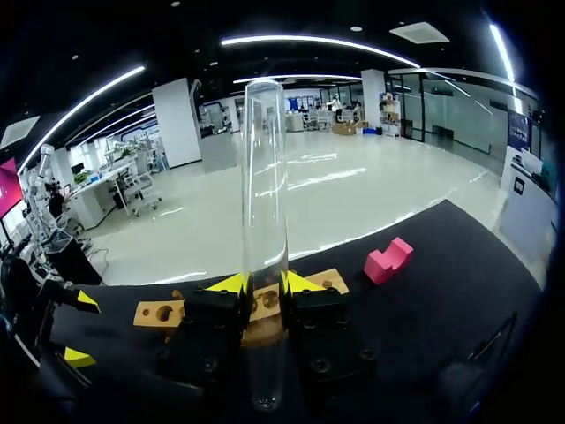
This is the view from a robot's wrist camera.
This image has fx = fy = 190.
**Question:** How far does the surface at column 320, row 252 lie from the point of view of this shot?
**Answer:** 0.33 m.

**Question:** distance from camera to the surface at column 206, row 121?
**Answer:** 5.08 m.

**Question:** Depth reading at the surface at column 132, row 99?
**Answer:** 3.59 m.

